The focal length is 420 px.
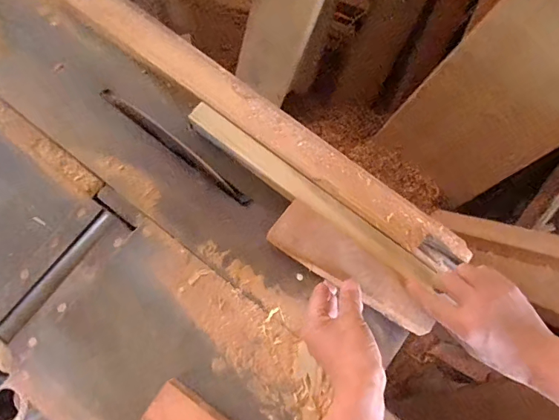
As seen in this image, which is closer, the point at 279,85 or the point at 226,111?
the point at 226,111

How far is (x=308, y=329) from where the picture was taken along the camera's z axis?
1.594 ft

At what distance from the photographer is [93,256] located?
596mm

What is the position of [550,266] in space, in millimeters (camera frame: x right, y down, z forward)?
(584, 121, 904)

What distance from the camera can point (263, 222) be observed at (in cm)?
59.9

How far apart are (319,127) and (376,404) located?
3.072 feet

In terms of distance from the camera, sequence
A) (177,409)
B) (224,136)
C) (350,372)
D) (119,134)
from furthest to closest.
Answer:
1. (119,134)
2. (224,136)
3. (177,409)
4. (350,372)

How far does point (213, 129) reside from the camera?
57.4 cm

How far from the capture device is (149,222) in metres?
0.600

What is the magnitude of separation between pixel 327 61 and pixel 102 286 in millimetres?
858

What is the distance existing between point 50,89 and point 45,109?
3.3cm

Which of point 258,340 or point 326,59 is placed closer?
point 258,340

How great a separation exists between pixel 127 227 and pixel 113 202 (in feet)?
0.138

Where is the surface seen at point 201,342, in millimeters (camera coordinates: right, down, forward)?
(-101, 171, 565)

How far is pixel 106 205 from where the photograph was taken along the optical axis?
612 millimetres

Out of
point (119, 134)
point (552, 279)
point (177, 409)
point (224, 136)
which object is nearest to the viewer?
point (177, 409)

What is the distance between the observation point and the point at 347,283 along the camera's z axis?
1.708 feet

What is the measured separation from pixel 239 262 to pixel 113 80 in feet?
1.124

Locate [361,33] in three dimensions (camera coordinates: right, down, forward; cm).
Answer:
(21.7, -46.5, 108.9)

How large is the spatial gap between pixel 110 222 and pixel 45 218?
0.296ft

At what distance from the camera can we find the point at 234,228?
1.957ft

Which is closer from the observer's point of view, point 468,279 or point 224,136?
point 468,279

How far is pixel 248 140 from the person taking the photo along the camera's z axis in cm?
57.4
